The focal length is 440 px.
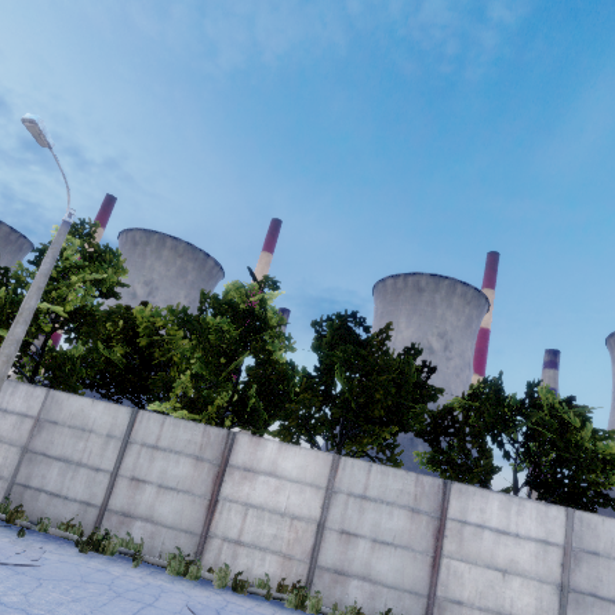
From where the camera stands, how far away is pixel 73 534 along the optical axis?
11.8 metres

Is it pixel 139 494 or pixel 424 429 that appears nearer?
pixel 139 494

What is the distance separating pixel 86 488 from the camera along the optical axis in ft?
40.8

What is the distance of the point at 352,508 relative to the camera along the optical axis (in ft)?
36.7

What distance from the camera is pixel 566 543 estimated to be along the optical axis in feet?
32.8

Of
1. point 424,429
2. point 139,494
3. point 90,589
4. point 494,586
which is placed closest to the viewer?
point 90,589

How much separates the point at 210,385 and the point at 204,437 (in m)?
5.22

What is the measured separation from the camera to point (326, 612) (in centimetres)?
990

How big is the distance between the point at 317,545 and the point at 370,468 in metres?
2.39

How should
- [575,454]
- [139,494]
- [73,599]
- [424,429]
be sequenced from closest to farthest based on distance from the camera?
1. [73,599]
2. [139,494]
3. [575,454]
4. [424,429]

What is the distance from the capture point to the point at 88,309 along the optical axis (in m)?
20.6

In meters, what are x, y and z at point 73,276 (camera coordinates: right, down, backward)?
(-9.71, -1.13, -19.23)

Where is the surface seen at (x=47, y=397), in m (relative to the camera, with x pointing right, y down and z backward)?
(-7.85, 2.85, -13.63)

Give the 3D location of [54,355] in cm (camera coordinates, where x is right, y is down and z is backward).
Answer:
(-1151, 234, -2071)

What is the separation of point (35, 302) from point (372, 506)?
11.1m

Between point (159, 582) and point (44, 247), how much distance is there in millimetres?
16348

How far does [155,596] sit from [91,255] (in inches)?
623

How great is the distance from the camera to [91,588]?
8493mm

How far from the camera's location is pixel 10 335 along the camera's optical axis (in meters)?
12.6

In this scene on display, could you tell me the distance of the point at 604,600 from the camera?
31.1 ft

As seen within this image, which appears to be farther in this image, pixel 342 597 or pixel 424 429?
pixel 424 429

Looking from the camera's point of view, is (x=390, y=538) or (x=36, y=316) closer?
(x=390, y=538)

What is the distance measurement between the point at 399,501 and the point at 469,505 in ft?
5.90
